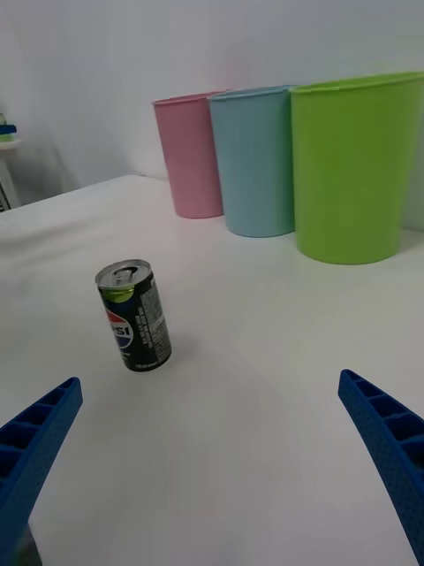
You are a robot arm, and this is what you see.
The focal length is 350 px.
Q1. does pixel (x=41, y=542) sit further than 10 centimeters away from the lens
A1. yes

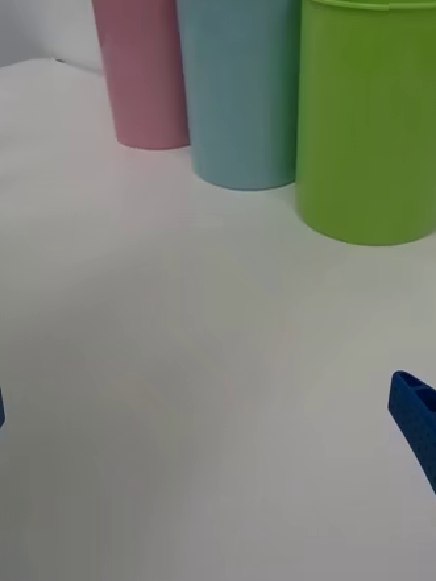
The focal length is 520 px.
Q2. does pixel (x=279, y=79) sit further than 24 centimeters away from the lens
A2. yes

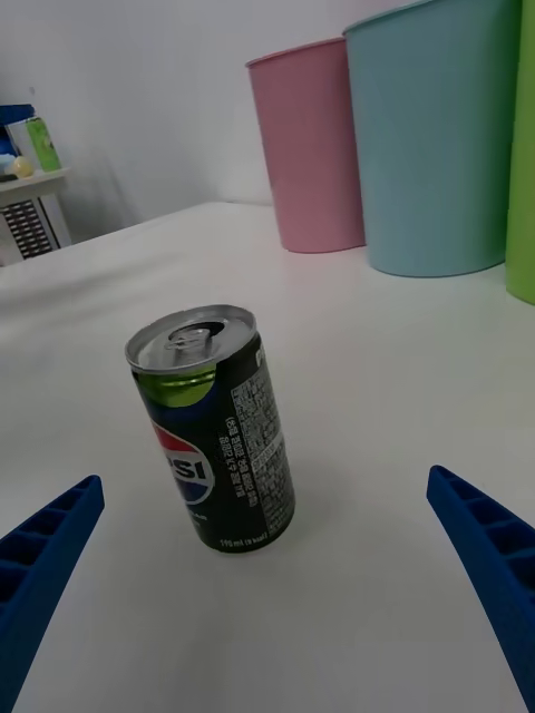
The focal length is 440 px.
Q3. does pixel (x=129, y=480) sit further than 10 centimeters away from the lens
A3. yes

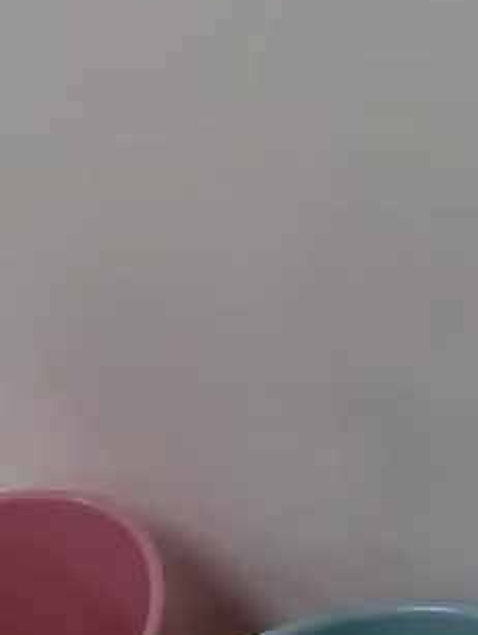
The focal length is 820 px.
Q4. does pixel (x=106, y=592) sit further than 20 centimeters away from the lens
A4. yes

